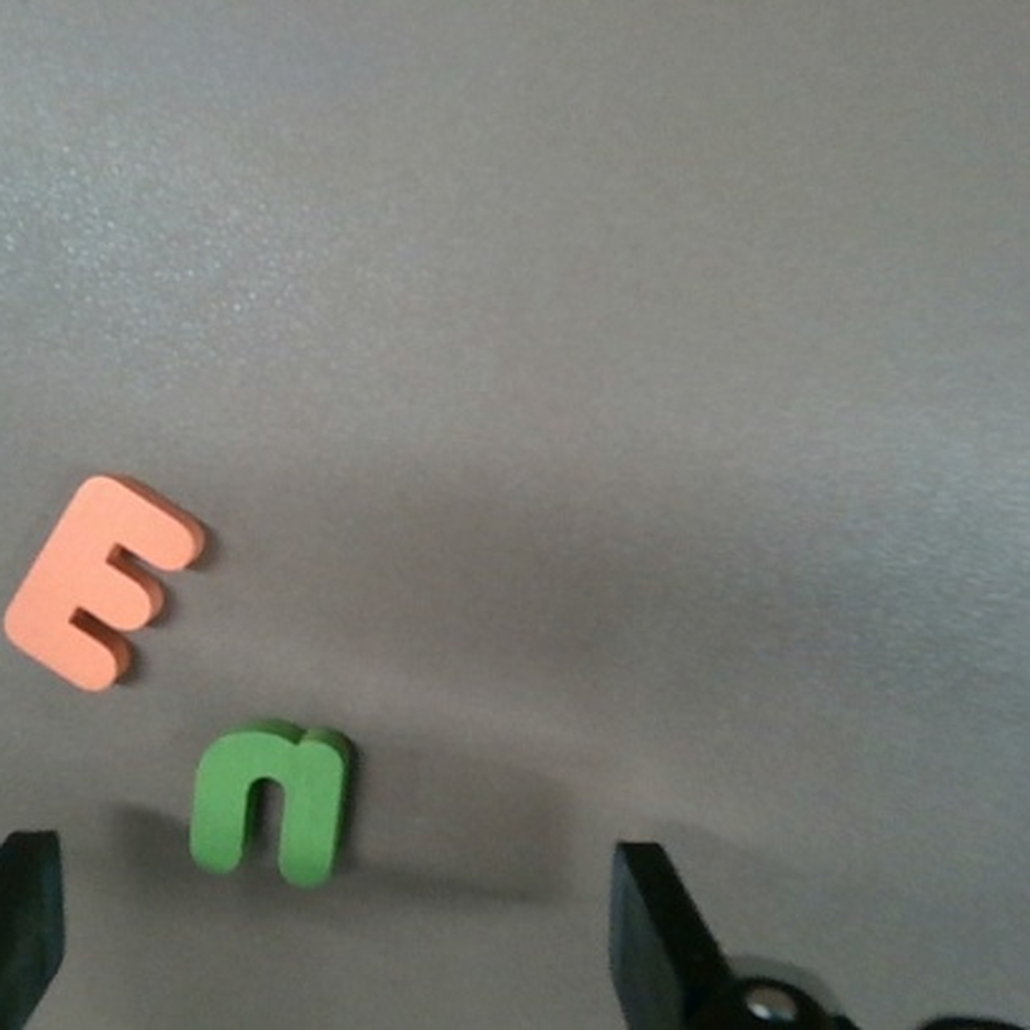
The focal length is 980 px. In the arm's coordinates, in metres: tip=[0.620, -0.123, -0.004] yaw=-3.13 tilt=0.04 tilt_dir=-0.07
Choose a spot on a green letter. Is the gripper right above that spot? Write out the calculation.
Green letter: at (314, 814)
Going straight down, the gripper lands at: (338, 887)
Error right in the image: about -0.003 m
Error up in the image: about 0.017 m
Image right, in the arm's axes = (cos(yaw), sin(yaw)) = (cos(-3.13), sin(-3.13)) = (-1.000, -0.012)
Image up, in the arm's axes = (-sin(yaw), cos(yaw)) = (0.012, -1.000)
Move = error right * image right + error up * image up = -0.003 * (-1.000, -0.012) + 0.017 * (0.012, -1.000) = (0.003, -0.017) m
Target = tip + move = (0.620, -0.123) + (0.003, -0.017) = (0.623, -0.140) m
Length of the move = sqrt(0.003^2 + (-0.017)^2) = 0.017 m
Lined up (within 0.02 m)? 0.017 < 0.02, so yes
